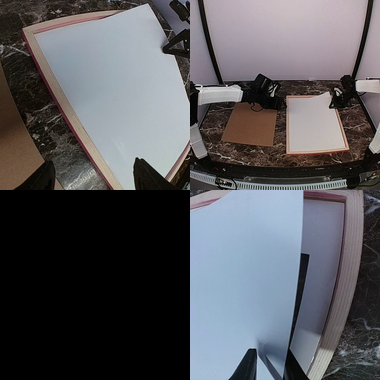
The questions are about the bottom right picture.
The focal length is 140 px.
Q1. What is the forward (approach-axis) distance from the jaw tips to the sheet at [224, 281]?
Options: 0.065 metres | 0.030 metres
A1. 0.065 metres

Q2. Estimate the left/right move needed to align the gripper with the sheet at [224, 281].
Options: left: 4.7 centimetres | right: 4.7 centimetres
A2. left: 4.7 centimetres

